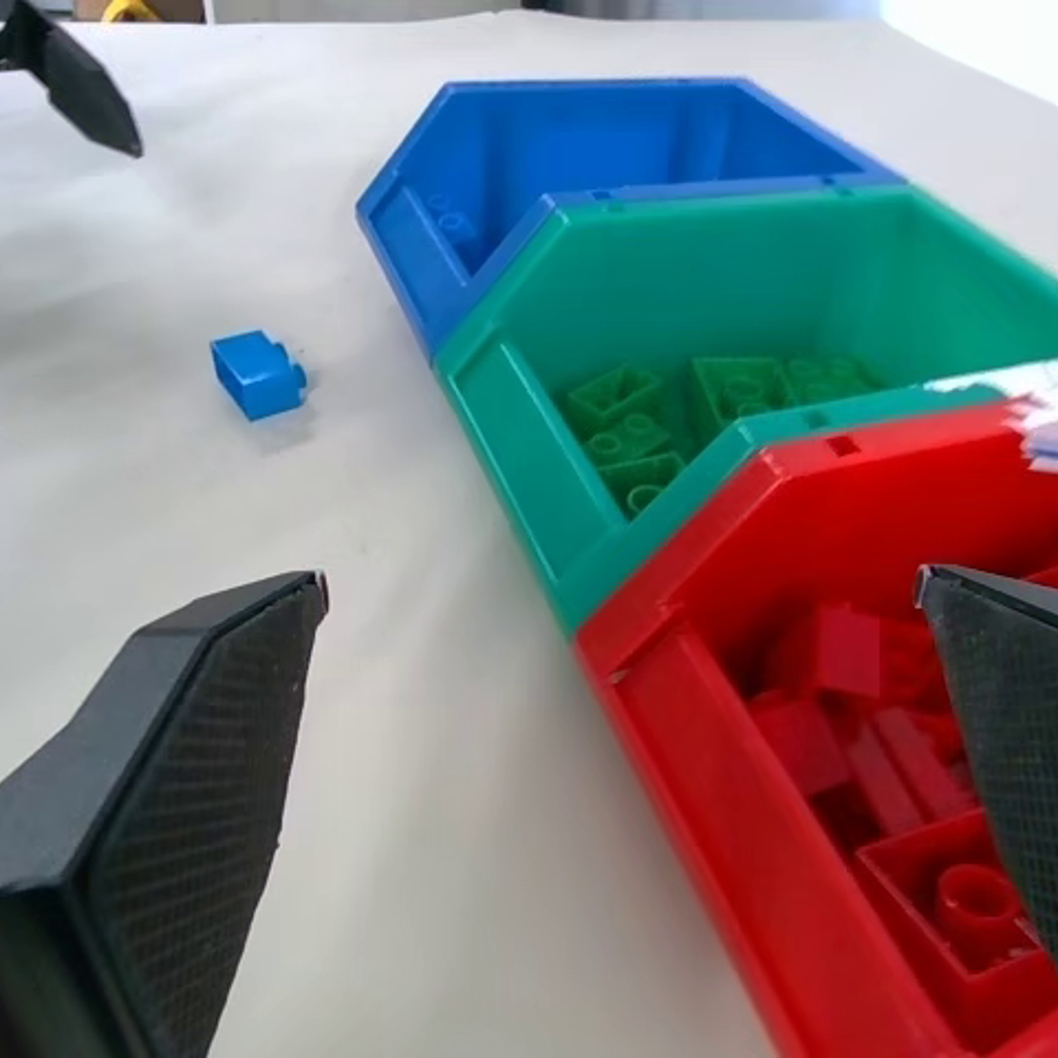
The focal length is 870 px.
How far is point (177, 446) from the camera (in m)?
0.290
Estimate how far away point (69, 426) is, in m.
0.291
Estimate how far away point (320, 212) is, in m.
0.426
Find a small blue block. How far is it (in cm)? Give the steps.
Pixel: (256, 373)
Edges: (224, 383), (293, 362)
Size in pixels = √((293 - 224)² + (383 - 362)²) = 72 px
True size ≈ 2.5 cm
Depth = focal length · true size / size in pixels = 870 · 2.5 / 72 = 30.2 cm
